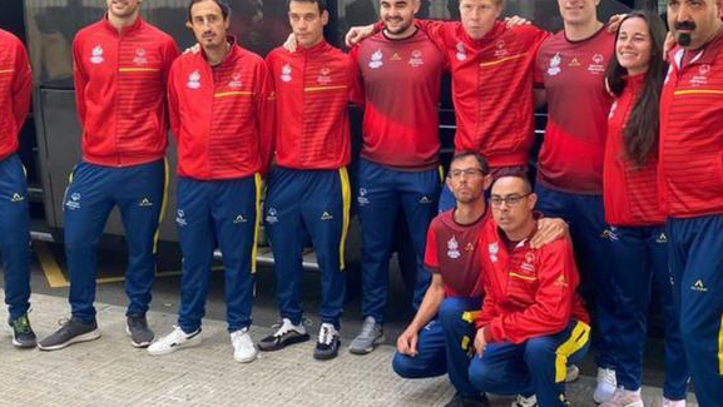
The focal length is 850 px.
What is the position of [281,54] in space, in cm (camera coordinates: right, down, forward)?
(-44, -82, 474)

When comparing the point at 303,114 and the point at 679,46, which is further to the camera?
the point at 303,114

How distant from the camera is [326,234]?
474cm

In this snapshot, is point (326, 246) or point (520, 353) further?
point (326, 246)

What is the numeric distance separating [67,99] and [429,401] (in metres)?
3.44

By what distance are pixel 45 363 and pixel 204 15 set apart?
2.13 metres

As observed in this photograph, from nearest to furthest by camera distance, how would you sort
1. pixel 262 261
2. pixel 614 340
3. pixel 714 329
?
pixel 714 329 < pixel 614 340 < pixel 262 261

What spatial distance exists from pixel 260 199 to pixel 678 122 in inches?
99.6

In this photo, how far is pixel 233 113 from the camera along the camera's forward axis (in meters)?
4.65

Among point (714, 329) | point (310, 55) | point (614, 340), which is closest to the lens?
point (714, 329)

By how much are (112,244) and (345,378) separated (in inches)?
98.9

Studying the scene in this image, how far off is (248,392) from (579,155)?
2028 millimetres

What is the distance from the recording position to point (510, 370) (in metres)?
3.62

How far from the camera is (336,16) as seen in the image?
5.09 m

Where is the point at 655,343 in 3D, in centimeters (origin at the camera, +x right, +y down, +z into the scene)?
(183, 87, 515)

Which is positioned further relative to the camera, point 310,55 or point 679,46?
point 310,55

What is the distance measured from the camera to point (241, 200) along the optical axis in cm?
474

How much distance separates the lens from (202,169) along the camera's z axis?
4.68m

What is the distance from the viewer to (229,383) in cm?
446

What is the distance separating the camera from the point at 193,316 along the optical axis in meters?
4.97

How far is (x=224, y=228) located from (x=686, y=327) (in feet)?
8.49

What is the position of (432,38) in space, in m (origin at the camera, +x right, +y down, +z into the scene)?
(0.38, -0.87, 4.44)

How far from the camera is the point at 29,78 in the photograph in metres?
5.13
